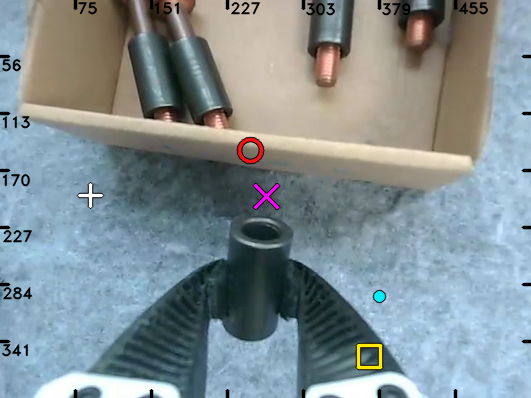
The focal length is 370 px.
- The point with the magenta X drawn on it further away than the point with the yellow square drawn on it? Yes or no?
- Yes
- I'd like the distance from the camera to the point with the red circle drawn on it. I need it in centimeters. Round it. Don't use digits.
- Thirteen centimetres
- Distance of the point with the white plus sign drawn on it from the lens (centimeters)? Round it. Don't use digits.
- Eighteen centimetres
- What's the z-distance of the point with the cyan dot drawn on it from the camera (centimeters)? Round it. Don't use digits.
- Sixteen centimetres
